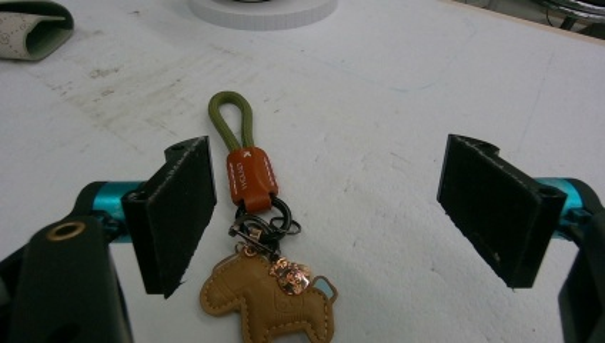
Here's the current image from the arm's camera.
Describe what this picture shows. A keychain with a green cord loop, a reddish-brown leather tab and a tan horse-shaped charm lies on a scuffed white surface between the black jaws of a gripper.
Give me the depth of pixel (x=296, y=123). 20.6 cm
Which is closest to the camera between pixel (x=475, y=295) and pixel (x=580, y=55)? Pixel (x=475, y=295)
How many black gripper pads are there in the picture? There are two black gripper pads.
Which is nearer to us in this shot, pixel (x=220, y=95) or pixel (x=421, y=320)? Pixel (x=421, y=320)
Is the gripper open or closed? The gripper is open, with a wide gap between its jaws.
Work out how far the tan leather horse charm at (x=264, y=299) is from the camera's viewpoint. 12.2 cm
